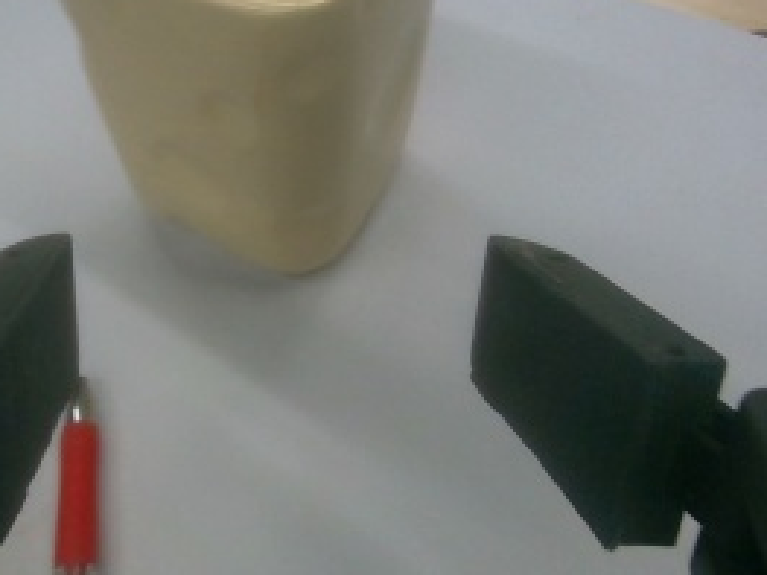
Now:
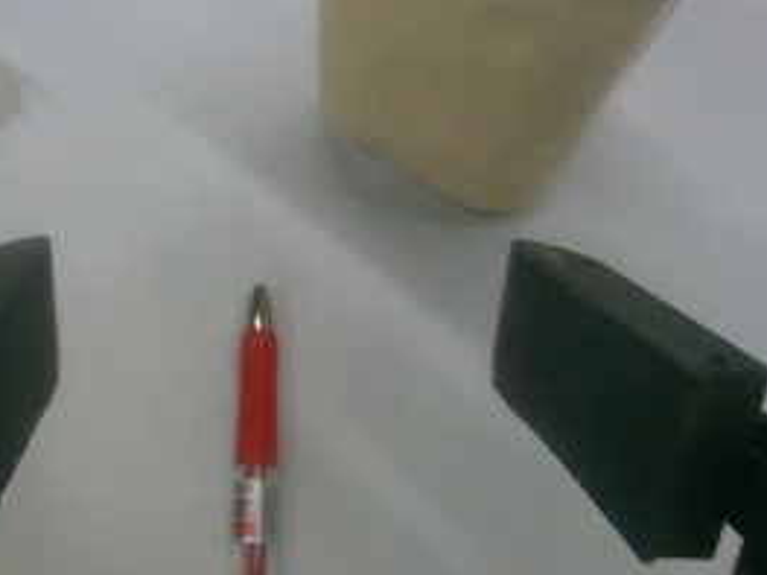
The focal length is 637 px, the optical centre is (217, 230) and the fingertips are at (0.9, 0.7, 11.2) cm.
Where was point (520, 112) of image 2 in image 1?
[276, 181]
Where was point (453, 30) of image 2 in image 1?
[194, 117]
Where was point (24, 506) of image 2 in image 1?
out of view
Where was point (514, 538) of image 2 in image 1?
out of view
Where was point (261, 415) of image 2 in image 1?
[80, 516]
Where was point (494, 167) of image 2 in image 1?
[280, 233]
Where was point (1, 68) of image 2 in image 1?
out of view
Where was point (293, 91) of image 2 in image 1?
[117, 181]
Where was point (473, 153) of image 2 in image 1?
[258, 222]
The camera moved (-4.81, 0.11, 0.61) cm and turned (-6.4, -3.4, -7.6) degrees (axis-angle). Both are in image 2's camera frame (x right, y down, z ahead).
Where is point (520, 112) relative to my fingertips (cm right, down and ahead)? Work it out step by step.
Same point in image 1: (276, 181)
Lens distortion: small
Without the rotation = (276, 181) rotated by (6.4, 3.4, 7.6) degrees = (326, 119)
Shift in x = 326 - 520 = -194 px
Pixels from centre = 326 - 217 = 109 px
Depth = (focal length · move right - pixels from centre · move ahead) / shift = (637 · (-4.81) - 109 · 0.61) / (-194) = (-3063.97 - 66.49) / (-194) = -3130.46 / (-194) = 16.1 cm
Right of the camera = (x - centre x) · depth / focal length = (520 - 217) · 16.1 / 637 = 7.7 cm
Down from the camera = (y - centre y) · depth / focal length = (112 - 230) · 16.1 / 637 = -3.0 cm
Offset = (right, down, depth) - fingertips = (7.7, -3.0, 16.1) - (0.9, 0.7, 11.2) = (6.8, -3.7, 4.9) cm
Would the fingertips close on that exact spot? no
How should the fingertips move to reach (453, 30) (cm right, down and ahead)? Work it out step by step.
Same point in image 1: (194, 117)
Lens distortion: small
Without the rotation = (194, 117) rotated by (6.4, 3.4, 7.6) degrees = (252, 42)
Shift in x = 252 - 453 = -201 px
Pixels from centre = 252 - 217 = 35 px
Depth = (focal length · move right - pixels from centre · move ahead) / shift = (637 · (-4.81) - 35 · 0.61) / (-201) = (-3063.97 - 21.35) / (-201) = -3085.32 / (-201) = 15.3 cm
Right of the camera = (x - centre x) · depth / focal length = (453 - 217) · 15.3 / 637 = 5.7 cm
Down from the camera = (y - centre y) · depth / focal length = (30 - 230) · 15.3 / 637 = -4.8 cm
Offset = (right, down, depth) - fingertips = (5.7, -4.8, 15.3) - (0.9, 0.7, 11.2) = (4.8, -5.5, 4.1) cm
Would the fingertips close on that exact spot? no
